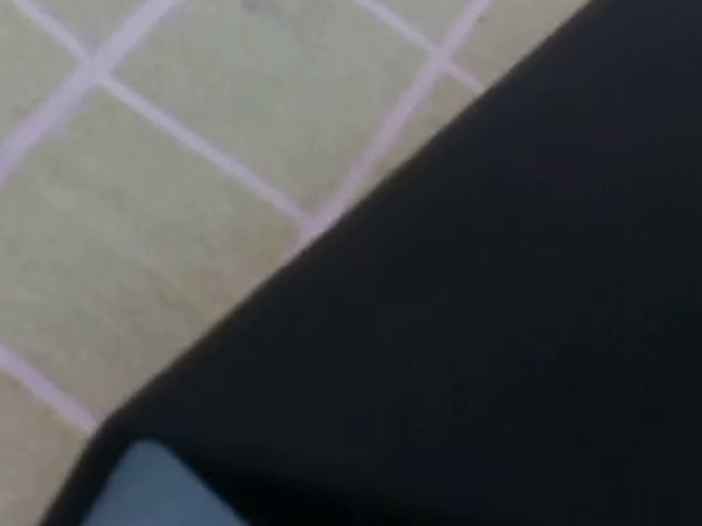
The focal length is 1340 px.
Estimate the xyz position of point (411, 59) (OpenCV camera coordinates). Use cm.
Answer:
(1.0, -3.4, 22.2)

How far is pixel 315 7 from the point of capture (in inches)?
8.66

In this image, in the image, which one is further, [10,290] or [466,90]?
[466,90]

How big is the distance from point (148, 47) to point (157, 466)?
0.089m

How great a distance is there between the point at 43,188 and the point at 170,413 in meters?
0.065

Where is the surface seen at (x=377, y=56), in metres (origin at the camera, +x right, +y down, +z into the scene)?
(0.004, -0.034, 0.220)

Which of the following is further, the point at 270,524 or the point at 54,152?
the point at 54,152

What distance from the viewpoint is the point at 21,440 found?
0.159 metres

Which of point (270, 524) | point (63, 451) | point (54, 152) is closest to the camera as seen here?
point (270, 524)

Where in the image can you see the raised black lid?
[640,223]

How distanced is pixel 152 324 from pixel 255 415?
5.9cm

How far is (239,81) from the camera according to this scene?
0.671ft

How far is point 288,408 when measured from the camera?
0.119 m

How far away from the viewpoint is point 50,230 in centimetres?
17.6

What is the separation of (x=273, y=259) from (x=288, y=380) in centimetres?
6.8

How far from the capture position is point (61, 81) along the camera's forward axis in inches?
7.47

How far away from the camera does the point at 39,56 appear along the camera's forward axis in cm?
19.0

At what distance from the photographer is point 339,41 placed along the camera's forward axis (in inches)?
8.58
